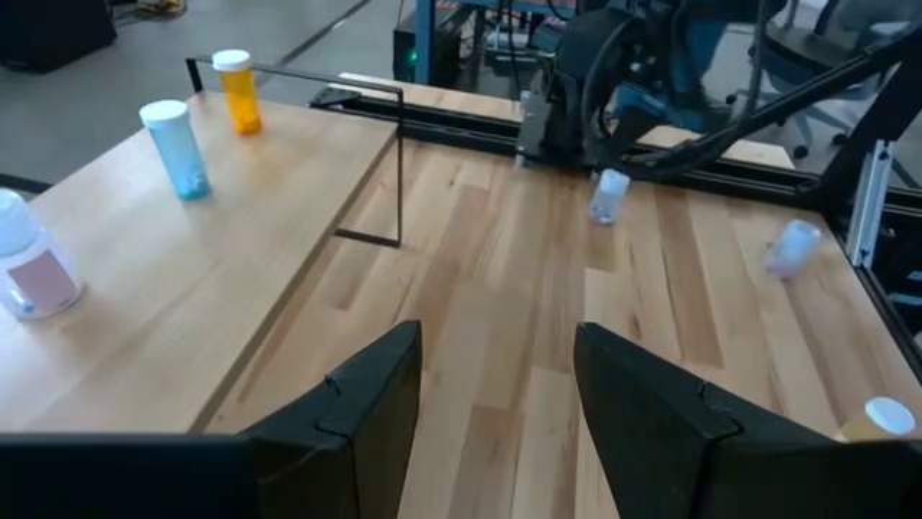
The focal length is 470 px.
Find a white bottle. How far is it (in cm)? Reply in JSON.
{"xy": [612, 180], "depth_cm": 54.5}
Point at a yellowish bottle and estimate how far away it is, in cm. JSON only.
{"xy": [232, 62], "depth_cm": 35.0}
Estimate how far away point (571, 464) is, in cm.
35.8
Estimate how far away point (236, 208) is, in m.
0.320
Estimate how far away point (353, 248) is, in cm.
51.2
